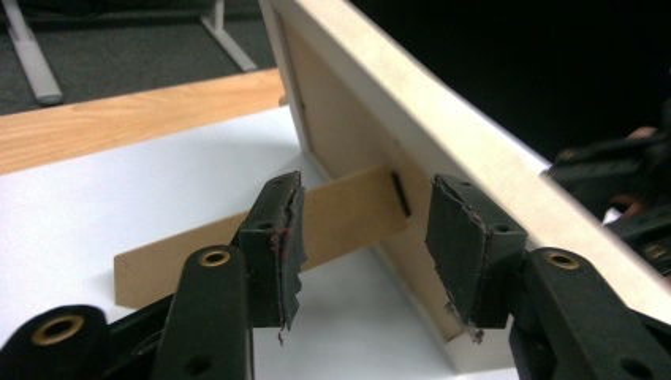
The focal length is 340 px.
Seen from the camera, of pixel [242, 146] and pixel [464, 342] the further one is pixel [242, 146].
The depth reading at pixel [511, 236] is 7.2cm.
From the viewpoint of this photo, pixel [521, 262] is 7.4cm away.
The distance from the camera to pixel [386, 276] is 29.6cm.
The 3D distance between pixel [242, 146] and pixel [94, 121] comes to 15.3cm.
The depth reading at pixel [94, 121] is 34.7cm.
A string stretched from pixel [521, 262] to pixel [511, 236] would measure 0.7cm.
